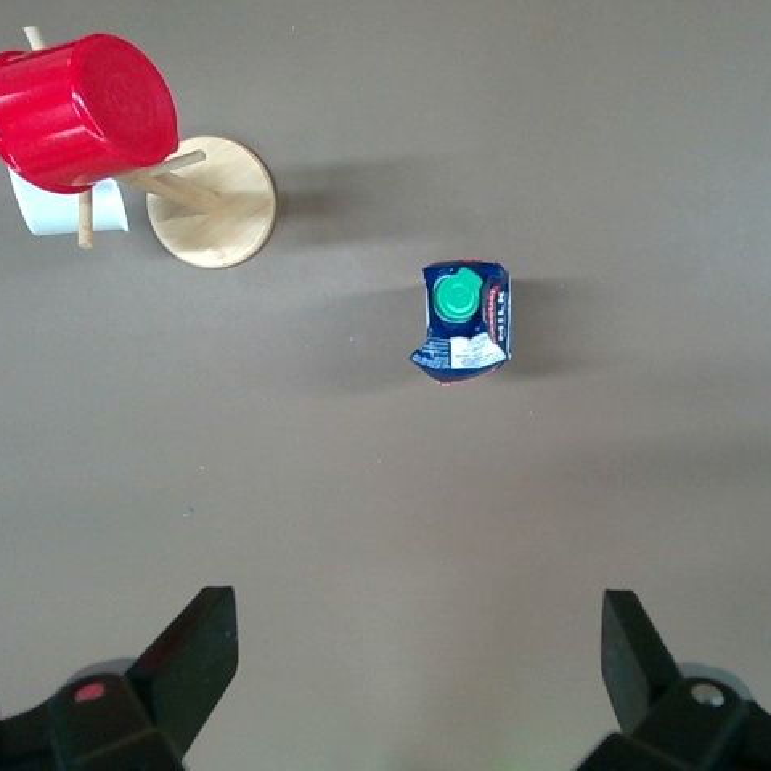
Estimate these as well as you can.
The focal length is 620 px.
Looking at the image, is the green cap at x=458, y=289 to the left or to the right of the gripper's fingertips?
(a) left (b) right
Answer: (b)
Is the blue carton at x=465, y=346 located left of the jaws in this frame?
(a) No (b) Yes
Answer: (a)
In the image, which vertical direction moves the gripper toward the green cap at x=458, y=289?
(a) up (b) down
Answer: (a)
